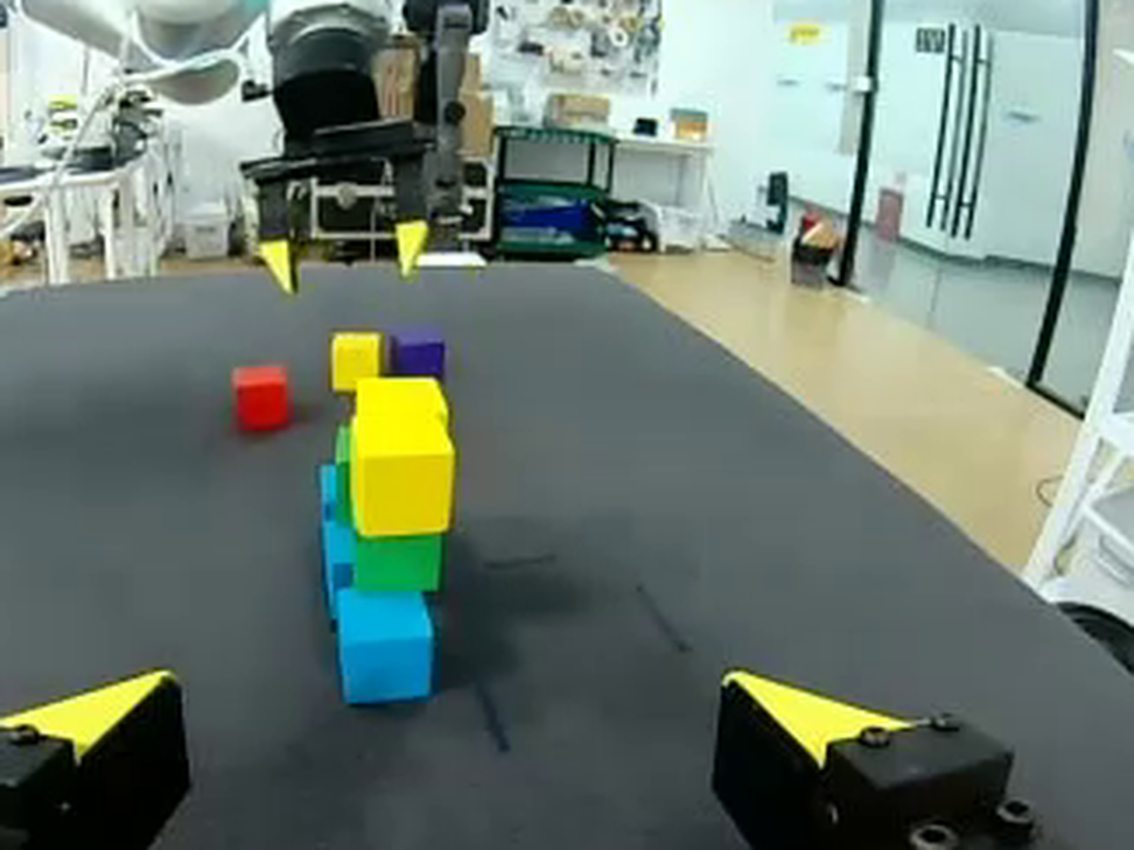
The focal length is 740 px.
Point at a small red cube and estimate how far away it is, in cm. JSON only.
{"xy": [264, 390], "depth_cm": 42.1}
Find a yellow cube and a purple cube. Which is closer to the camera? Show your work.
Yellow cube: pixel (404, 452), depth ≈ 22.6 cm
Purple cube: pixel (411, 348), depth ≈ 49.4 cm
Compare the depths: 22.6 < 49.4
Closer: yellow cube
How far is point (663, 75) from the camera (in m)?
4.338
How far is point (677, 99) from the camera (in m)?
4.432
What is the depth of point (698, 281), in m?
3.917
